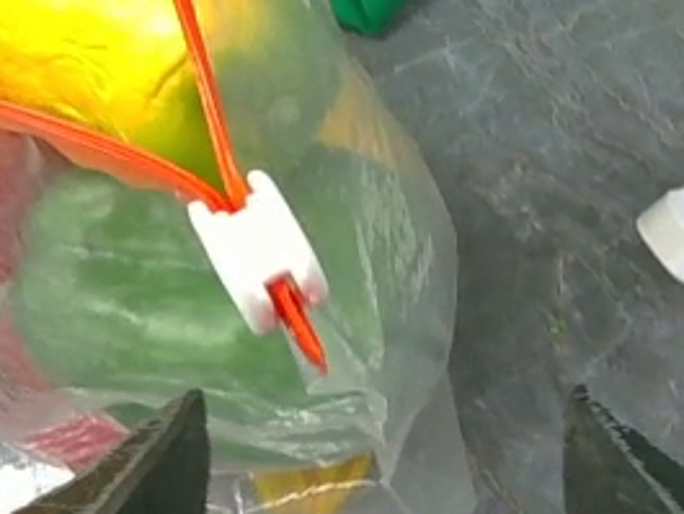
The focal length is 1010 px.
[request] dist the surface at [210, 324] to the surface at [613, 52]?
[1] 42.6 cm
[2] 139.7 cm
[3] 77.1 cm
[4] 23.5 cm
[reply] [4]
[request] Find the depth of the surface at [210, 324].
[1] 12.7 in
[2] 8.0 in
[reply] [2]
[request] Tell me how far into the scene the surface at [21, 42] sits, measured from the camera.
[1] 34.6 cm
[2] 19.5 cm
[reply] [2]
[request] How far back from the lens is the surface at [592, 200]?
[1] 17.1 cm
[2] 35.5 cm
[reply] [2]
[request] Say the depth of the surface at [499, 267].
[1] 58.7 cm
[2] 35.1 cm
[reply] [2]
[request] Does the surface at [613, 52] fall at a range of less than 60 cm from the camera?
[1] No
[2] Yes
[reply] [2]
